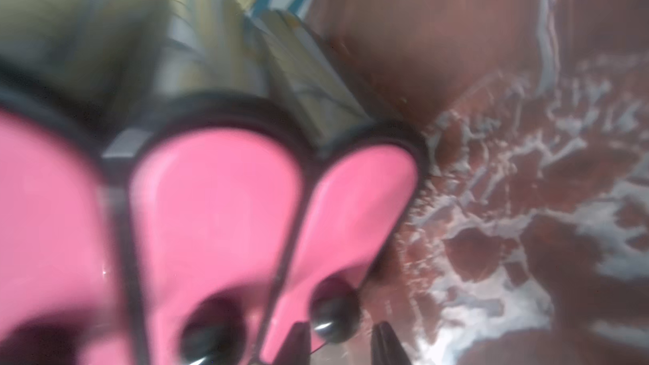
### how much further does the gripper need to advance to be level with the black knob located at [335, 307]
3.5 centimeters in the pointing direction.

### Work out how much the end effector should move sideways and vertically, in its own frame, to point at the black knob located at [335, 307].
Shift 0.2 centimeters to the left and 2.9 centimeters down.

